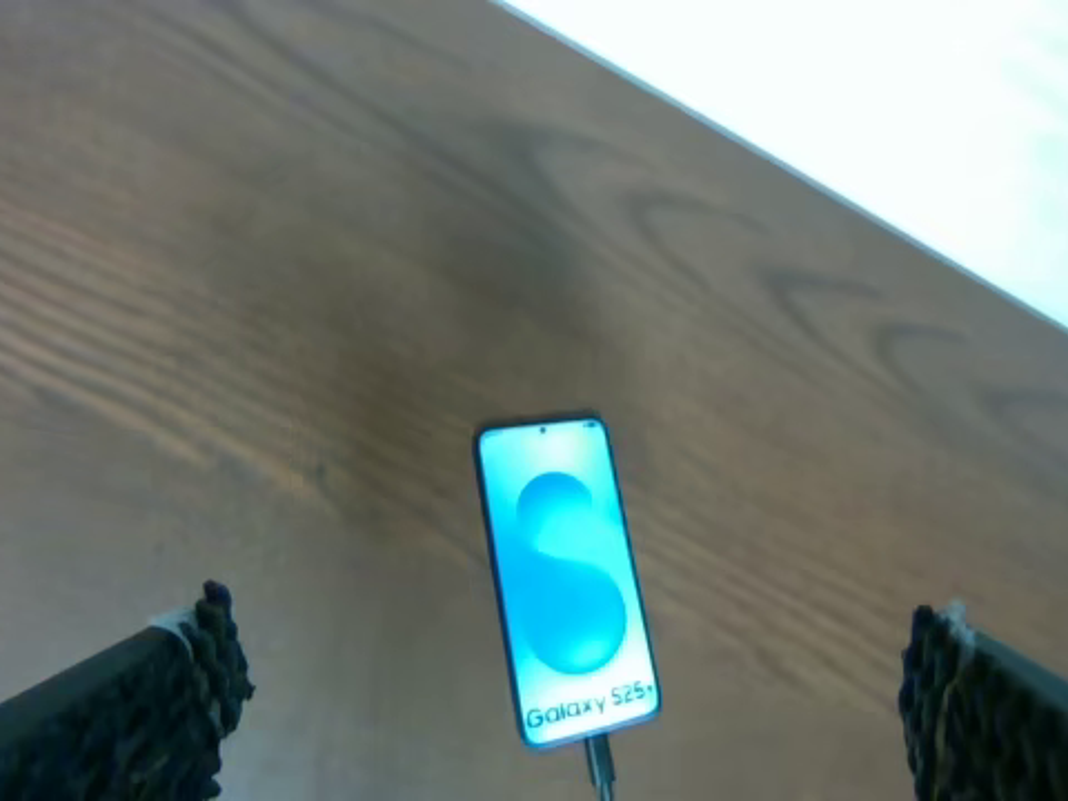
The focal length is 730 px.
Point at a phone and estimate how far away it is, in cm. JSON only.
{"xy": [557, 523], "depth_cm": 37.4}
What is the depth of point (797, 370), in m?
0.48
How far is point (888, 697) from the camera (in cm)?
42.7
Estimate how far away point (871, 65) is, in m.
0.45
